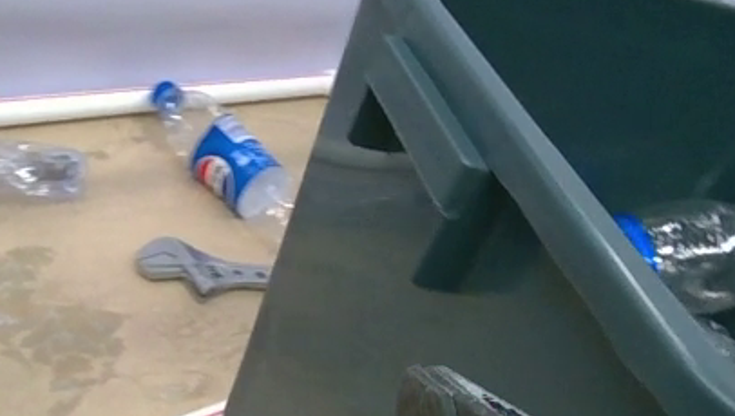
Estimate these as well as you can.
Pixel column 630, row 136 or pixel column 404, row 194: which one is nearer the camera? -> pixel column 404, row 194
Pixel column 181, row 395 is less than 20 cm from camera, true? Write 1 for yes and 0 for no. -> 0
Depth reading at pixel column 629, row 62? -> roughly 37 cm
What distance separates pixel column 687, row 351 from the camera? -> roughly 16 cm
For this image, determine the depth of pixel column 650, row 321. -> roughly 16 cm
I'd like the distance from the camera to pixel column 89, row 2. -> roughly 70 cm
